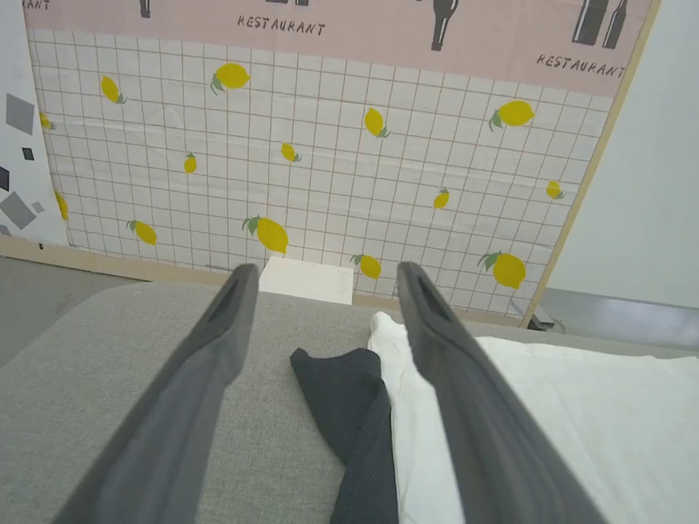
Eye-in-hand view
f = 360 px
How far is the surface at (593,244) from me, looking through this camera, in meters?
1.084 meters
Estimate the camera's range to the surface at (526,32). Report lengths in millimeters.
683 millimeters
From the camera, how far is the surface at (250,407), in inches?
10.0 inches
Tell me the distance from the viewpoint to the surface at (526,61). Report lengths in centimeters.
70.5 centimeters
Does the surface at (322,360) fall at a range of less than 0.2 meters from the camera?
no
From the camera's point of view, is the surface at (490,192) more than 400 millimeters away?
yes
